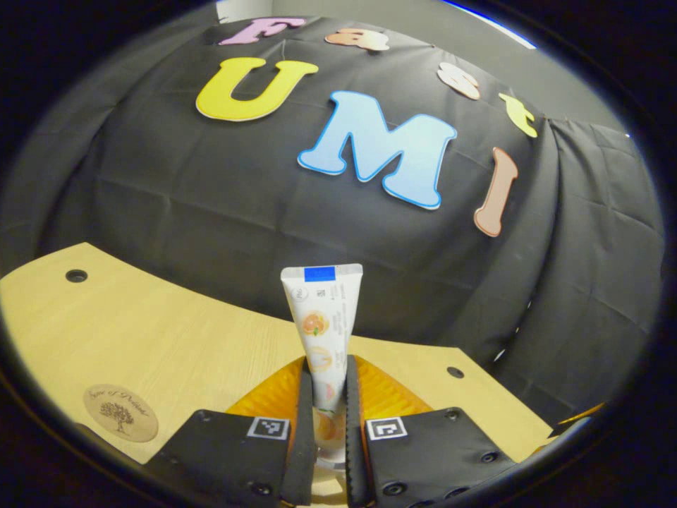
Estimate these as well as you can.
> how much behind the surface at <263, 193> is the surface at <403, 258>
10.3 cm
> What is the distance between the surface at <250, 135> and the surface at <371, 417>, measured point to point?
67.1 cm
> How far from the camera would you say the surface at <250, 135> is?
50.5 cm
